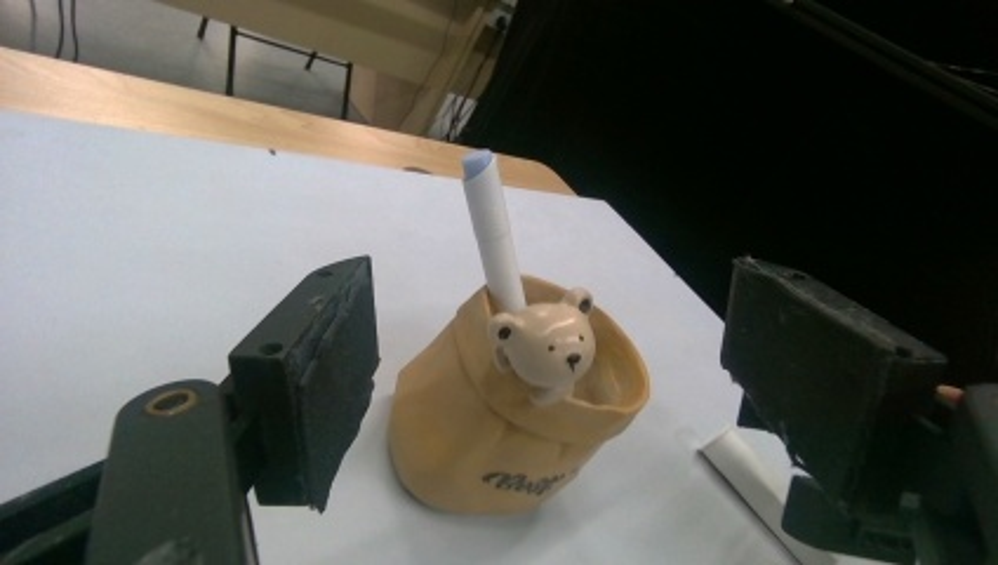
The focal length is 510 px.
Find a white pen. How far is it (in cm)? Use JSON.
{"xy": [493, 231], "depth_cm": 17.1}
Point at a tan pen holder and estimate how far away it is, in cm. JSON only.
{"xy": [519, 413], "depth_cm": 16.8}
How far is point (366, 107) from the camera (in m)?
2.10
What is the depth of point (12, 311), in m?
0.17
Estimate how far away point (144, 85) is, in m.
0.34
